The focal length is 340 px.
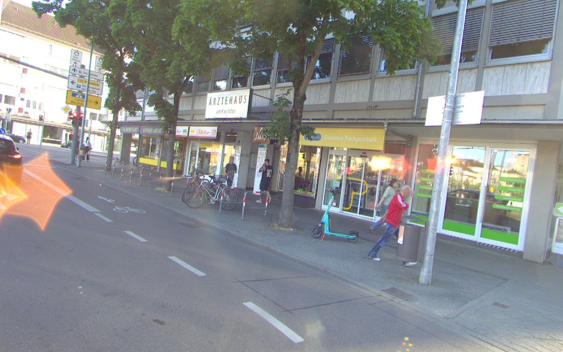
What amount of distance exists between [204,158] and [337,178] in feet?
36.9

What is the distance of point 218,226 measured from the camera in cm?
841

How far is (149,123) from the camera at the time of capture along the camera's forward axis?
832 inches

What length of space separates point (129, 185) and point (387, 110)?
10812 millimetres

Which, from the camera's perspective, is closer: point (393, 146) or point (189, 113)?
point (393, 146)

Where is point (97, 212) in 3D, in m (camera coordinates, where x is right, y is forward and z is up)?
(-4.44, 8.39, -0.85)

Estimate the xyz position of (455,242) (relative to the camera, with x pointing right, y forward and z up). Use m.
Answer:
(5.14, 9.96, -1.90)

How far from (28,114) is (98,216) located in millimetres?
60432

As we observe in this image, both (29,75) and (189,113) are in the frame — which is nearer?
(189,113)

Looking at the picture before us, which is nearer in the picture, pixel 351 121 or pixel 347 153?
pixel 351 121

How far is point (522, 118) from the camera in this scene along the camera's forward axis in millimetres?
9127

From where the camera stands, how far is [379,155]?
12118mm

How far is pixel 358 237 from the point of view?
8362 millimetres

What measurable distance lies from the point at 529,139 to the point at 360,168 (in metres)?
7.25

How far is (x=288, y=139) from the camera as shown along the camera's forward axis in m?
8.91

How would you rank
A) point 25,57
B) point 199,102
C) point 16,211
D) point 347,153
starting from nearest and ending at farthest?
point 16,211, point 347,153, point 199,102, point 25,57

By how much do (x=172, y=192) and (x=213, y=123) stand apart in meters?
3.96

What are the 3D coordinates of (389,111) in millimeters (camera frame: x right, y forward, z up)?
(3812, 11959, 2179)

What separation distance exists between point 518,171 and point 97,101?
24.3 meters

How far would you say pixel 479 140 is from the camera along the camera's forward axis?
982 centimetres

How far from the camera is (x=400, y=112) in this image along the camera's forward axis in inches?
459

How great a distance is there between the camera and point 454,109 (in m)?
5.64

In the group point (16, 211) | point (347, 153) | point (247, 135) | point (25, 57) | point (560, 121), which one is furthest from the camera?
point (25, 57)
